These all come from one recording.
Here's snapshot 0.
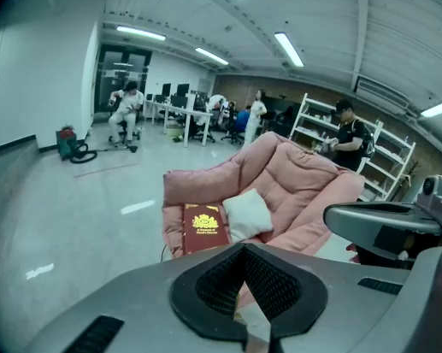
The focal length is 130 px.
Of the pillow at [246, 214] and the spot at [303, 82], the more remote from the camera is the spot at [303, 82].
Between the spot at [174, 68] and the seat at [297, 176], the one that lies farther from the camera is the spot at [174, 68].
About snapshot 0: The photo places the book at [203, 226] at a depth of 49.9 cm.
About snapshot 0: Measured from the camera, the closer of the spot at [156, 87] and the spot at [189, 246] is the spot at [189, 246].
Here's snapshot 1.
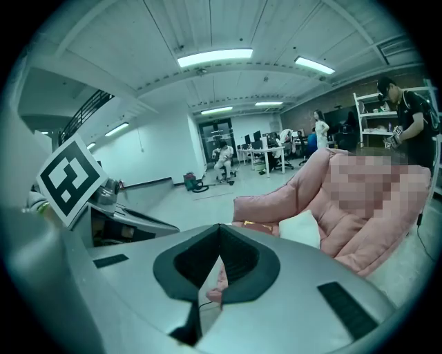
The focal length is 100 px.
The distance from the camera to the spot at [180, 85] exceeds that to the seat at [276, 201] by 154.3 cm.
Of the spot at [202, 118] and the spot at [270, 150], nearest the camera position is the spot at [270, 150].
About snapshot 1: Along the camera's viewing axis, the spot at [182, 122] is 307.9 cm out.
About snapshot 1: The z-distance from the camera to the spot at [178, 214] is 175.7 cm.
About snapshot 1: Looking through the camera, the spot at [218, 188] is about 256.8 cm away.
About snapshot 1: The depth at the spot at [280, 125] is 463.0 cm.
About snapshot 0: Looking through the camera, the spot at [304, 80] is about 282.7 cm away.
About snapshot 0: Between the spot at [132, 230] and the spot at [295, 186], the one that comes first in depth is the spot at [295, 186].
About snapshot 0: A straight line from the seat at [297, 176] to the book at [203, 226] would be 49.7 cm long.
